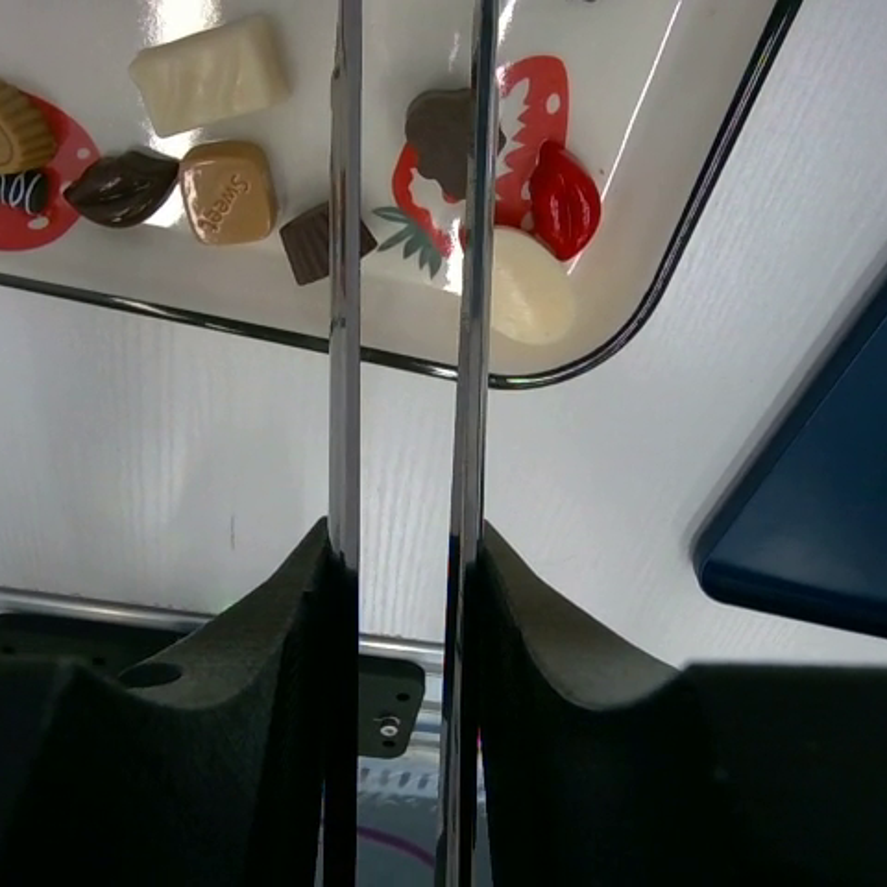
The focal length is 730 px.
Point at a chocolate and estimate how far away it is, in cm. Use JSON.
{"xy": [119, 193], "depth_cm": 19.9}
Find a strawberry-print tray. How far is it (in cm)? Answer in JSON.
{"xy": [645, 84], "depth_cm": 19.2}
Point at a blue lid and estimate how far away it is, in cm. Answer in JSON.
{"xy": [867, 522], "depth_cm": 29.0}
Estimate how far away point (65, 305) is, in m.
0.23
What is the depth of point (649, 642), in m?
0.34
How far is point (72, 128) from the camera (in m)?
0.20
